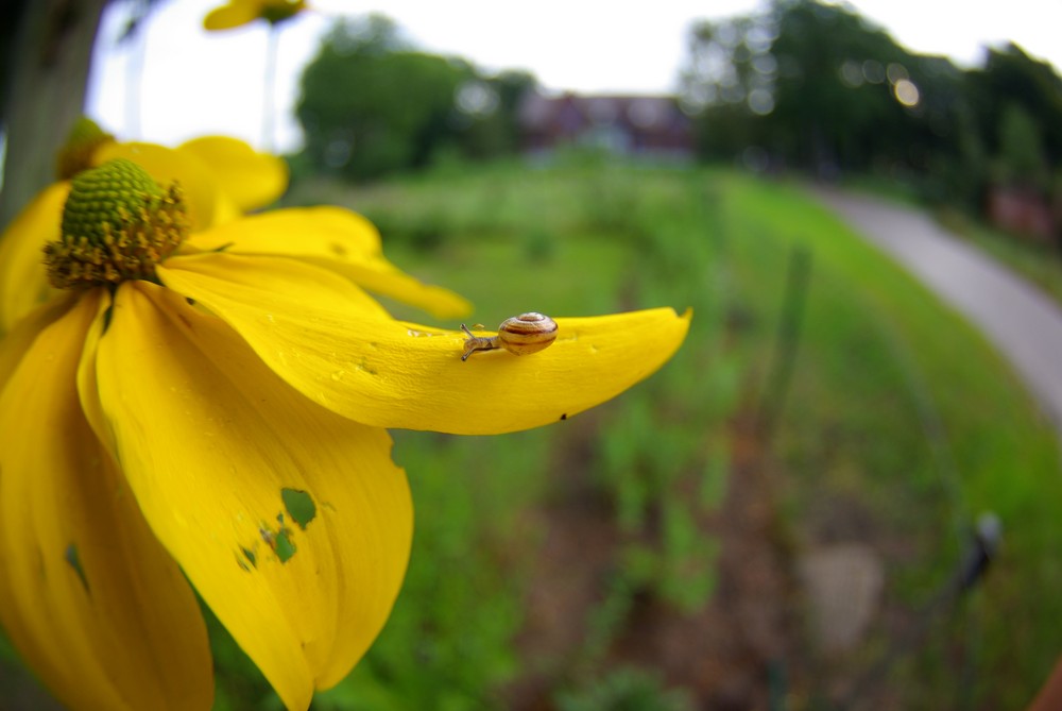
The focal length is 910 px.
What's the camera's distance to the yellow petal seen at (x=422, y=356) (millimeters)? About 101 mm.
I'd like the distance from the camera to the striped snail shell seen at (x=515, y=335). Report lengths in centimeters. About 9.8 cm.
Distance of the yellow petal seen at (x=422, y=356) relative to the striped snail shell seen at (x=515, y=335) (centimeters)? About 1.1 cm.
